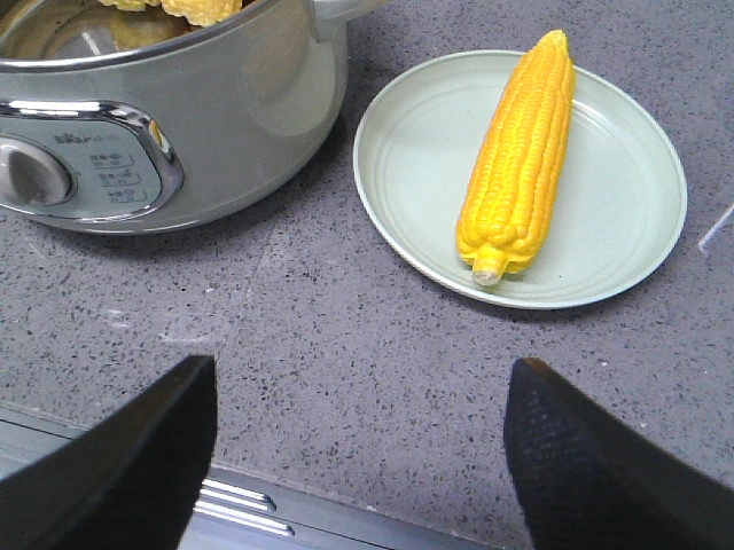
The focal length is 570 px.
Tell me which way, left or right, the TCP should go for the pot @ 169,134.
left
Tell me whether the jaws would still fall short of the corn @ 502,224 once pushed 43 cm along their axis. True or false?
false
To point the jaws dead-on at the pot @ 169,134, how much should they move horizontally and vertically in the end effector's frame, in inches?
3.5 in left, 1.2 in up
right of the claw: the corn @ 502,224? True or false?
true
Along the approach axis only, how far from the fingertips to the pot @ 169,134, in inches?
about 6.3 in
